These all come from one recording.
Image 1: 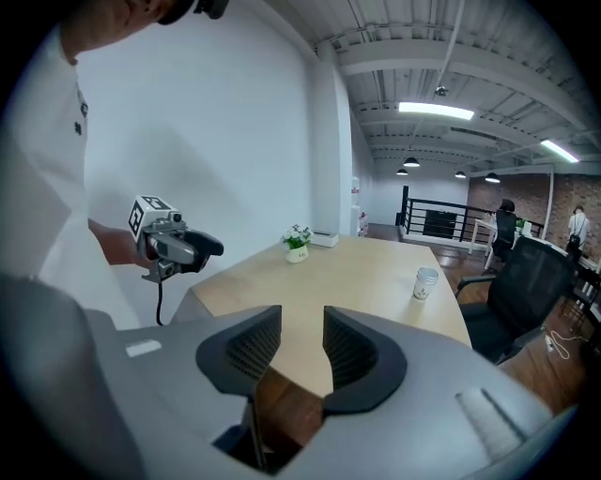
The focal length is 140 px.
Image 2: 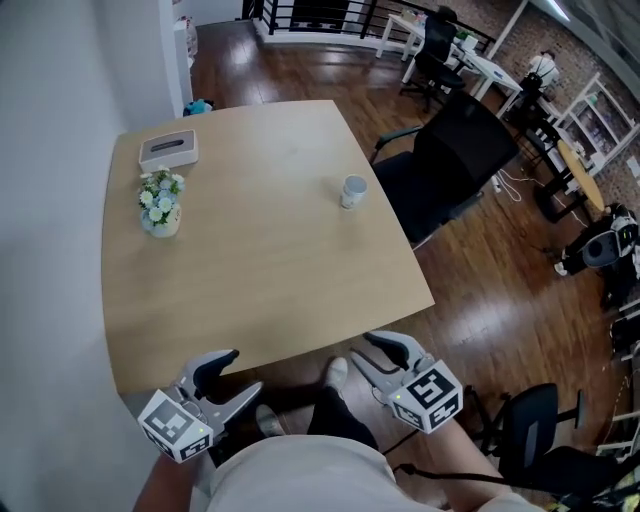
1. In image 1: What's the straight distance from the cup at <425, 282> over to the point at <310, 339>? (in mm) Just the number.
415
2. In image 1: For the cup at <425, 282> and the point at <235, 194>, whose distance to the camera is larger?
point at <235, 194>
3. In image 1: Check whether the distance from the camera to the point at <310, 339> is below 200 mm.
No
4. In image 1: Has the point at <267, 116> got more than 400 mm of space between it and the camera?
Yes
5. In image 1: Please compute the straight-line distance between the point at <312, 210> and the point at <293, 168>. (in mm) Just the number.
478
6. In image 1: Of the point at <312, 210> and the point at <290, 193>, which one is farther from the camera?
point at <312, 210>
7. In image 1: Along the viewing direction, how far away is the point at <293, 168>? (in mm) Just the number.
1089
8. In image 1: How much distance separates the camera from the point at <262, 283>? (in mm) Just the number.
585
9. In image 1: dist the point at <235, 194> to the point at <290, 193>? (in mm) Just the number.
495
